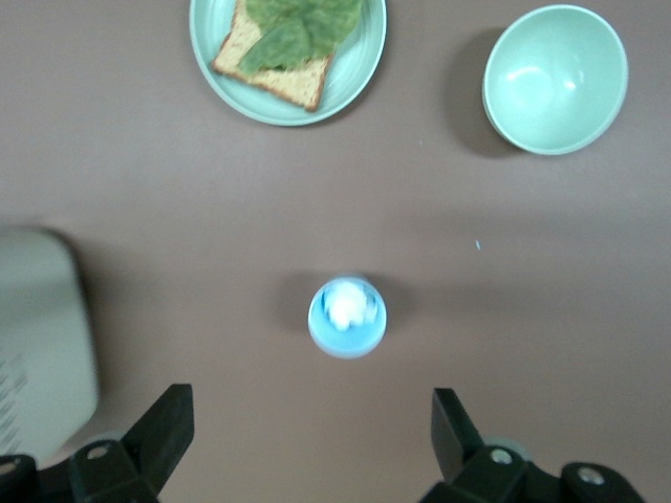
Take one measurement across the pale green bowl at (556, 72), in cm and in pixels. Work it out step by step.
Real size ≈ 13.4 cm
Edge pixels: (490, 57), (622, 101)
Apparent size = √((622 − 490)² + (101 − 57)²) = 139 px
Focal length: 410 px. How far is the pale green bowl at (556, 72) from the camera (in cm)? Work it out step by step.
Depth = focal length × real size / apparent size = 410 × 13.4 / 139 = 39.5 cm
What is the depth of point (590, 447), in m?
0.515
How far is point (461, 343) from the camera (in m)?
0.492
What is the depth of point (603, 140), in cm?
44.6
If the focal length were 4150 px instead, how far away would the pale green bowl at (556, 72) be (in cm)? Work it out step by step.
Depth = focal length × real size / apparent size = 4150 × 13.4 / 139 = 400.1 cm
